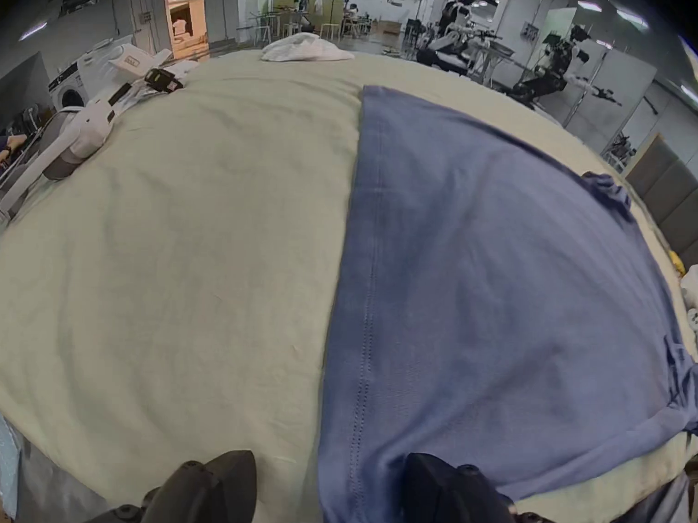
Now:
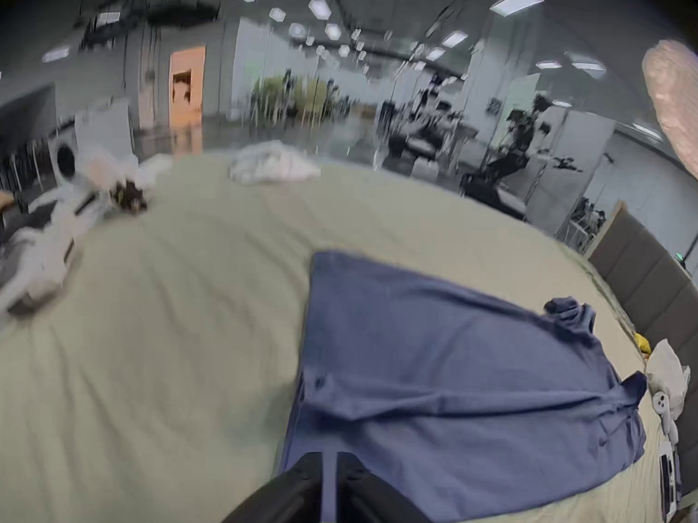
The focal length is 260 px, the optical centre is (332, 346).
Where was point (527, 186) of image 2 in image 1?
[565, 113]
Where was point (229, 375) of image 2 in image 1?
[293, 138]
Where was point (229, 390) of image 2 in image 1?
[294, 145]
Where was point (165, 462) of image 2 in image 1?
[221, 192]
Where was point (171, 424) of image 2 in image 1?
[231, 168]
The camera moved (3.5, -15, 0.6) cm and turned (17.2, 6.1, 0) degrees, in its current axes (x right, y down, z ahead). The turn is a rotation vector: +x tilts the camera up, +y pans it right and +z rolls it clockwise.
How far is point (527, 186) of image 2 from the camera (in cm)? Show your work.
Same point in image 1: (565, 113)
Lens distortion: too large to triangulate
Depth: about 235.3 cm
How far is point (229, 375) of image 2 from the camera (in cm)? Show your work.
Same point in image 1: (293, 138)
Lens distortion: too large to triangulate
Depth: about 21.7 cm
